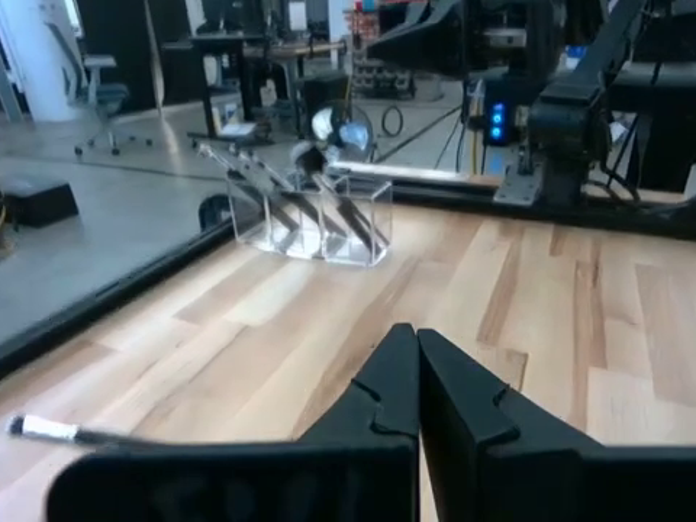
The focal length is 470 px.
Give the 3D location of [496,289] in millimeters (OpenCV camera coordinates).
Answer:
(144, 27, 445)

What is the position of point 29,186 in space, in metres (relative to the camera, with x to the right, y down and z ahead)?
(-1.930, -0.453, 2.970)

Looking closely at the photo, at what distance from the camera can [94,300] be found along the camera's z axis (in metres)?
0.429

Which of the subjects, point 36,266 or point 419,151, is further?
point 419,151

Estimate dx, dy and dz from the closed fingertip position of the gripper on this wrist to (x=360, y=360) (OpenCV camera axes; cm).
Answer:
(-0.7, 5.7, 25.4)

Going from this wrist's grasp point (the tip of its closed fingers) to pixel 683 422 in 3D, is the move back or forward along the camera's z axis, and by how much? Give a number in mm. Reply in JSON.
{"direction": "forward", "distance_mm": 178}

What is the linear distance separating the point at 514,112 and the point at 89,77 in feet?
14.818

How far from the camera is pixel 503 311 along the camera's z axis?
1.349 ft

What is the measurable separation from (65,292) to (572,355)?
231.5cm

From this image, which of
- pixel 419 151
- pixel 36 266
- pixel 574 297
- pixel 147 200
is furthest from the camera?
pixel 419 151

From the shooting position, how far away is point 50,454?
0.299 metres

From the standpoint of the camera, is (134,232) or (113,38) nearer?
(134,232)

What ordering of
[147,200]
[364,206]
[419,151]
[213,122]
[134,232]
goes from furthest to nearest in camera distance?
[213,122] → [419,151] → [147,200] → [134,232] → [364,206]

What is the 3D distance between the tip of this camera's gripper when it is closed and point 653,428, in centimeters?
26.5

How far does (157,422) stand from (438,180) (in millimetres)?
510

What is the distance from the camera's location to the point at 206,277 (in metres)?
0.496

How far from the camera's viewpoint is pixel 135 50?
4.594 m

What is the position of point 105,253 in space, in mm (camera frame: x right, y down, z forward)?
(-1262, -40, 2527)

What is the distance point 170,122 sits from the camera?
523.7cm

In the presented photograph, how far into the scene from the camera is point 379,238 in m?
0.513

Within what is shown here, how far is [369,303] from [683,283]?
31.0 centimetres

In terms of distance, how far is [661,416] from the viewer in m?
0.293

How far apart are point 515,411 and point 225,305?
1.331 feet

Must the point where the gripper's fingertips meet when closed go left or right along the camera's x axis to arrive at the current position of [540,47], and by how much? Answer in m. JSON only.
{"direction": "right", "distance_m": 0.119}

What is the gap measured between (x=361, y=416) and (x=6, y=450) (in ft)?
1.100

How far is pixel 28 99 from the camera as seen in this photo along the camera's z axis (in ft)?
14.849

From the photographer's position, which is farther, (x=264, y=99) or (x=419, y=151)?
(x=264, y=99)
